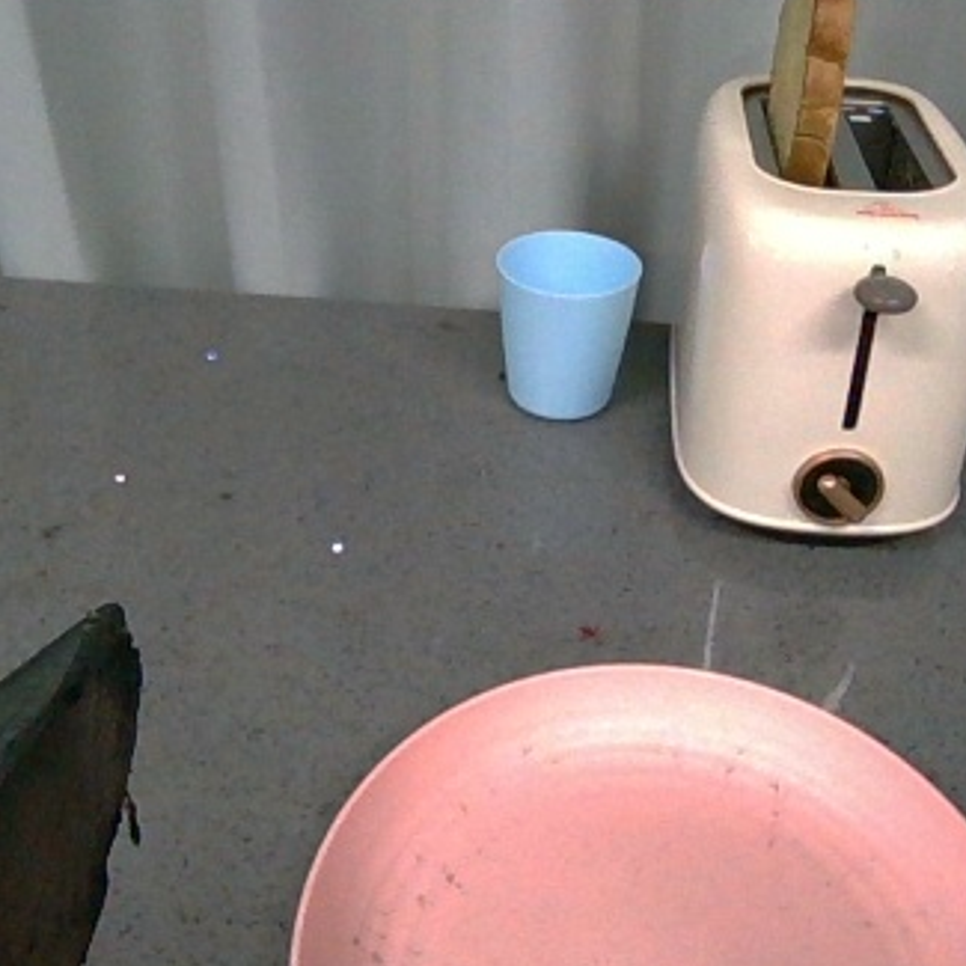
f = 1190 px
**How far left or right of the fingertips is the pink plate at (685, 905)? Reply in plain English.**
4.8 cm to the right, roughly.

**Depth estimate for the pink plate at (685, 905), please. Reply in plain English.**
Roughly 39.9 cm from the viewpoint.

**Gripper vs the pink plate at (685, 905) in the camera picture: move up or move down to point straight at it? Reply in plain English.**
Down, as the camera sees it.

